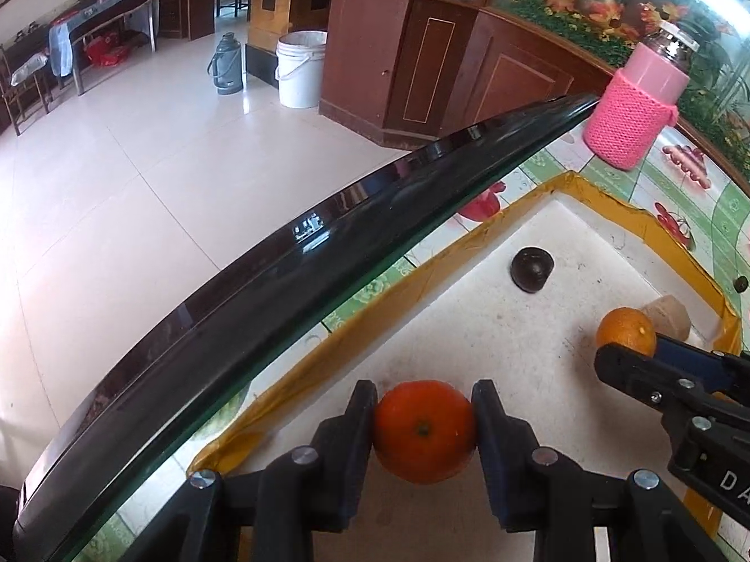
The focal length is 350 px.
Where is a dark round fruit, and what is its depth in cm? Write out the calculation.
Pixel: (532, 264)
Opposite edges: (513, 258), (547, 277)
Size in pixels = sqrt((547 - 513)^2 + (277 - 258)^2) = 39 px
Physical size ≈ 2.2 cm
Distance from the camera = focal length * physical size / size in pixels = 350 * 2.2 / 39 = 19.7 cm
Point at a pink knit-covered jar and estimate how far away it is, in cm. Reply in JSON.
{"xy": [635, 107], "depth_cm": 25.9}
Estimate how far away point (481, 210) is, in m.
0.219
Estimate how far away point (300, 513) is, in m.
0.058
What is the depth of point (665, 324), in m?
0.175
